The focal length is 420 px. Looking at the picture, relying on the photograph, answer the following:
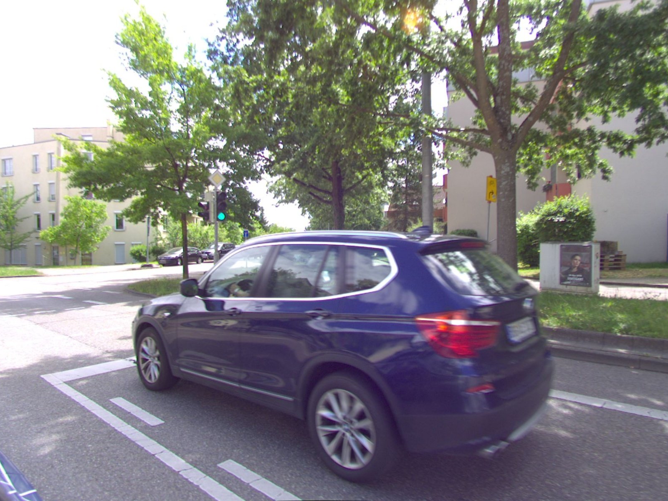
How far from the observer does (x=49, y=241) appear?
33.0 meters

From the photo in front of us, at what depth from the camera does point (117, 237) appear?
1632 inches

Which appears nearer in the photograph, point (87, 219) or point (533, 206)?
point (533, 206)

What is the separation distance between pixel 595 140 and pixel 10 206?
146 feet

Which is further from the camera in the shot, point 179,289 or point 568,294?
point 179,289

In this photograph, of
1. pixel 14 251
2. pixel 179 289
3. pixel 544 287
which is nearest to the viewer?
pixel 544 287

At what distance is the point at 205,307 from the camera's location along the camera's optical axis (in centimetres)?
1161

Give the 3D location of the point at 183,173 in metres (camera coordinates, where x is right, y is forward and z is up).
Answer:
(-6.94, 18.96, 3.45)

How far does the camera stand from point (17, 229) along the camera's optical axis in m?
42.3

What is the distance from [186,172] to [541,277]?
661 inches

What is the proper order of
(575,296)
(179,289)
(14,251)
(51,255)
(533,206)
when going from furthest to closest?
(51,255)
(14,251)
(533,206)
(179,289)
(575,296)

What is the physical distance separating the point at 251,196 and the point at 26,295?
30.7ft

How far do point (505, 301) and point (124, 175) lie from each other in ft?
52.6

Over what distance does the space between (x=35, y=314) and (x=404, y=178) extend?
15.6 meters

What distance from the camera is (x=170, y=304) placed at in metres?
12.6

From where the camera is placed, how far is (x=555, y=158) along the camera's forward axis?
12.4m

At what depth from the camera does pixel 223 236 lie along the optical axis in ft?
159

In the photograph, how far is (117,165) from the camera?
14.8 m

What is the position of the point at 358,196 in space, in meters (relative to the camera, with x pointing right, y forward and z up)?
(1.72, 29.37, 3.70)

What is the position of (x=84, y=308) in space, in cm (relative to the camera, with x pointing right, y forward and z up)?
(-723, 1191, -163)

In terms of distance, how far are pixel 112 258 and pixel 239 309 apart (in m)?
36.3

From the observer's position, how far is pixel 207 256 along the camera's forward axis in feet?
123
